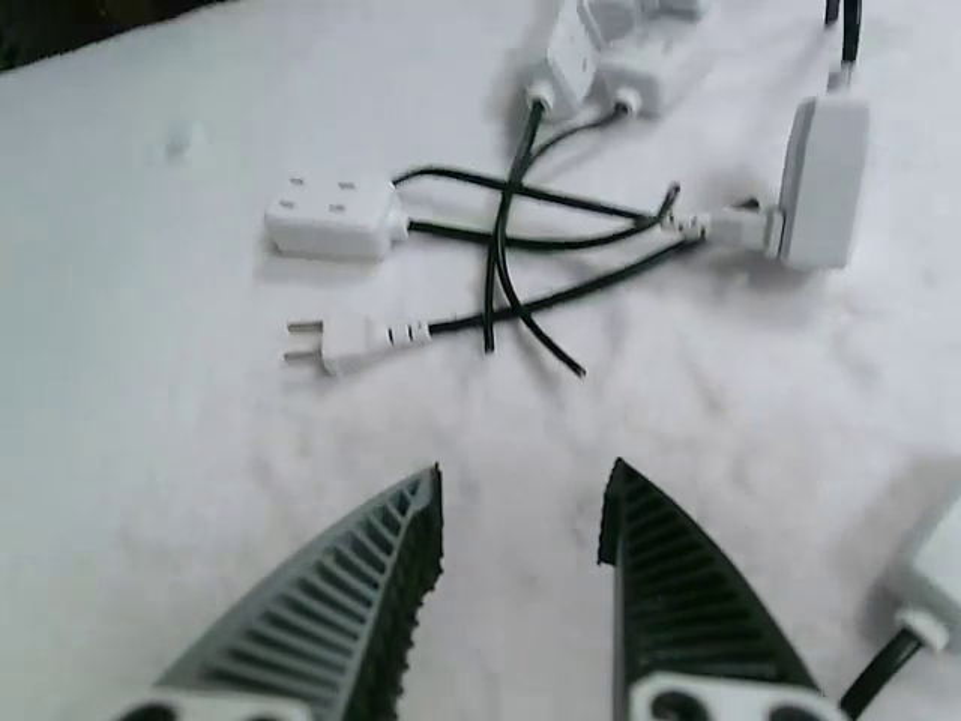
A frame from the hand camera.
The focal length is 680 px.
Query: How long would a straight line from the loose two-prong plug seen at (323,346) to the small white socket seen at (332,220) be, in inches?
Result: I get 2.1 inches.
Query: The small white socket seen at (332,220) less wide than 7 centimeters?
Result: Yes
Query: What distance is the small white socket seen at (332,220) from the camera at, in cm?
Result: 25.9 centimeters or so.
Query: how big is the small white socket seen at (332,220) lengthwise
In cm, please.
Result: I'd guess 5.5 centimeters.
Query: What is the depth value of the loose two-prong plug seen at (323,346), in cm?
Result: Close to 23.7 centimeters.
